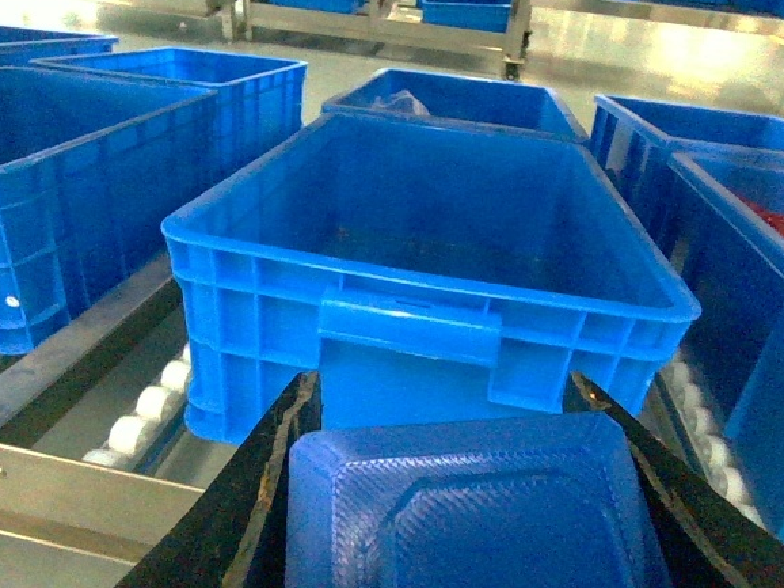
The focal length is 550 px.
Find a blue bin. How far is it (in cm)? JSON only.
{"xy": [300, 262], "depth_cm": 30.5}
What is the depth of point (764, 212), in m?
0.66
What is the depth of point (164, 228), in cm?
32.7
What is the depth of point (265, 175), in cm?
47.0
